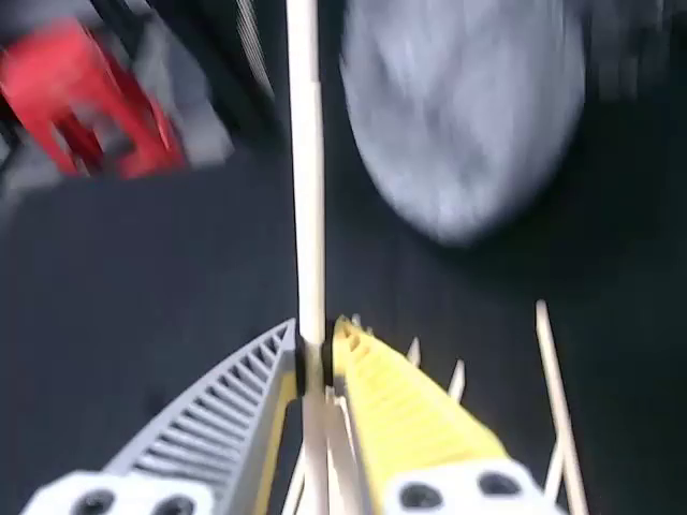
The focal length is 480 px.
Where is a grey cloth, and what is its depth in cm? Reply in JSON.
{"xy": [461, 119], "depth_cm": 26.9}
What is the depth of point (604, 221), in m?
0.309
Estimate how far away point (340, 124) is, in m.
0.419
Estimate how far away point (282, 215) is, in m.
0.399
